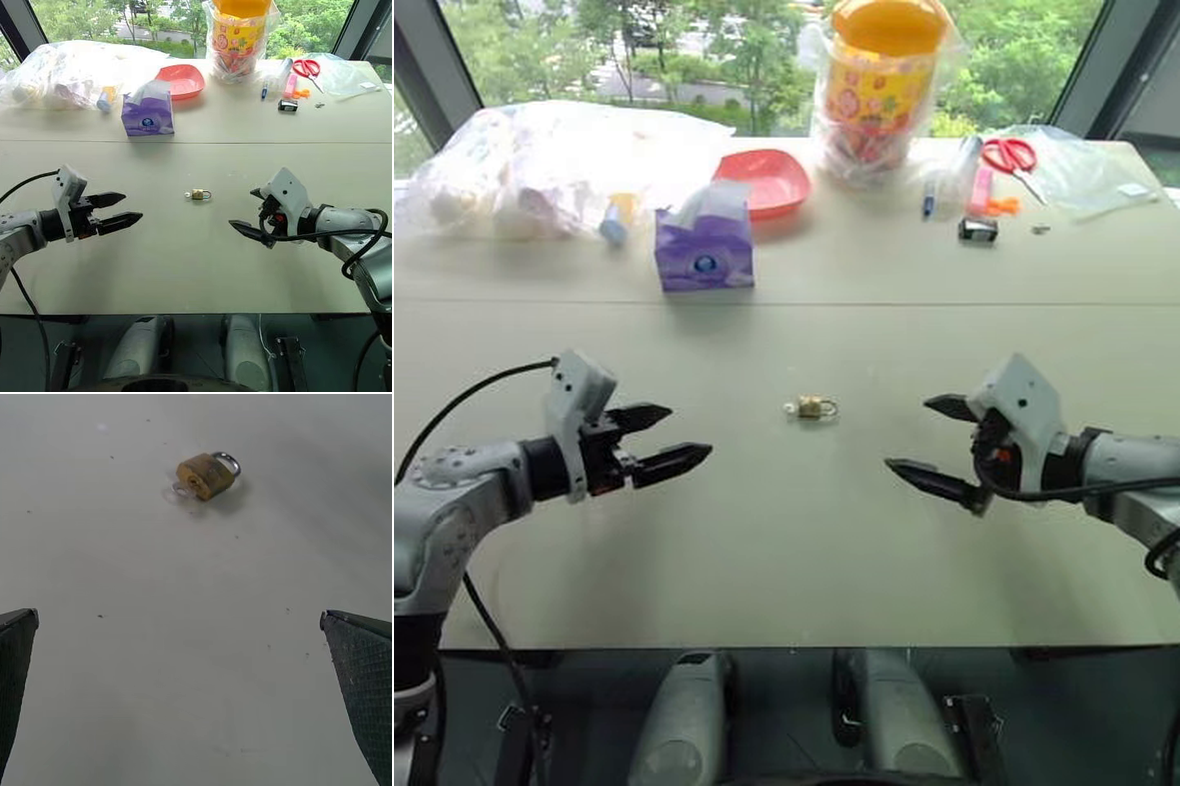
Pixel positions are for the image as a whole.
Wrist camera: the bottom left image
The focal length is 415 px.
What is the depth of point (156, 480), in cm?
21.1
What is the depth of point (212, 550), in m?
0.196
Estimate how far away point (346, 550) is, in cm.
22.7
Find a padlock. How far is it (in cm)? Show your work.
Pixel: (207, 474)
Opposite edges: (195, 456), (217, 494)
Span in pixels = sqrt((217 - 195)**2 + (494 - 456)**2) = 44 px
Physical span ~ 2.4 cm
Distance = focal length * physical span / span in pixels = 415 * 2.4 / 44 = 22.6 cm
